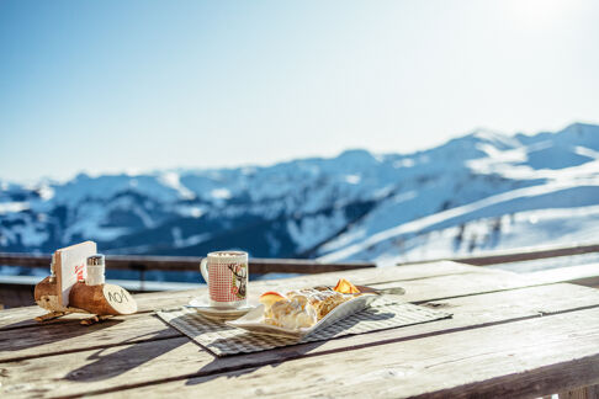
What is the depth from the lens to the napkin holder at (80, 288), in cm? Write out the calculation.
Opposite edges: (35, 301), (136, 301)
Physical size parallel to the image plane: about 23.2 cm
Apparent size = 136 - 35 = 101 px
Focal length: about 490 px
Distance from the camera = focal length * physical size / apparent size = 490 * 23.2 / 101 = 112.6 cm
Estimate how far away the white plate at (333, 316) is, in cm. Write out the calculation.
Opposite edges: (227, 322), (366, 307)
Physical size parallel to the image plane: about 29.8 cm
Apparent size = sqrt((366 - 227)^2 + (322 - 307)^2) = 140 px
Distance from the camera = focal length * physical size / apparent size = 490 * 29.8 / 140 = 104.3 cm
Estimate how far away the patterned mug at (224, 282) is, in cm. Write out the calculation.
Opposite edges: (224, 250), (224, 307)
Physical size parallel to the image plane: about 13.5 cm
Apparent size = 307 - 250 = 57 px
Distance from the camera = focal length * physical size / apparent size = 490 * 13.5 / 57 = 116.1 cm
